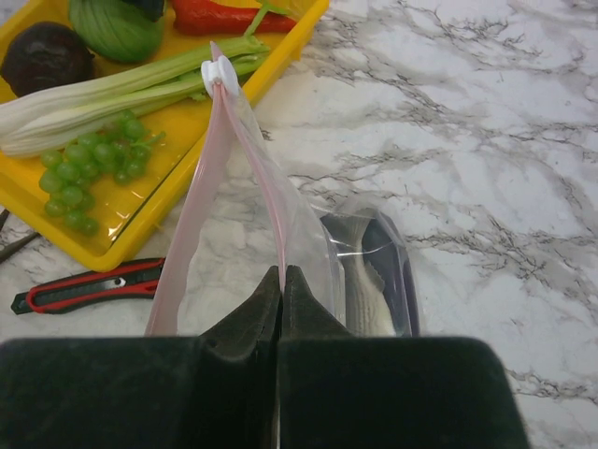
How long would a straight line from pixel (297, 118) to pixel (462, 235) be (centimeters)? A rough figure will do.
23 centimeters
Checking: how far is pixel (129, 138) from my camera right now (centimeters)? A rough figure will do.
37 centimeters
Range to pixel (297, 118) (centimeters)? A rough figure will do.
42 centimeters
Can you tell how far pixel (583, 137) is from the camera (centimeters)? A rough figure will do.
44 centimeters
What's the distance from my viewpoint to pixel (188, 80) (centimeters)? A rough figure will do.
39 centimeters
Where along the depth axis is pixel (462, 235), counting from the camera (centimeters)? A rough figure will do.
40 centimeters
